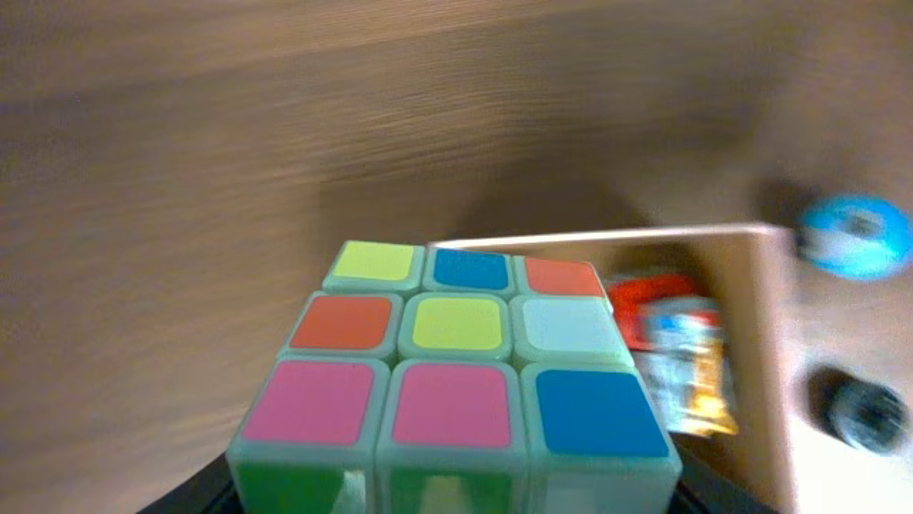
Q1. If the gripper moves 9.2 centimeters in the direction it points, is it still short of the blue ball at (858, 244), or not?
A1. yes

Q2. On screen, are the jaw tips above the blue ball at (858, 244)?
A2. no

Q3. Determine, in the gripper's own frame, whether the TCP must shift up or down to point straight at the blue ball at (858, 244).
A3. down

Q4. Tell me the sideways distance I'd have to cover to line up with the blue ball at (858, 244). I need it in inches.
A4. 10.8 inches right

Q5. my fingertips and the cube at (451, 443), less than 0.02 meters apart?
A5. no

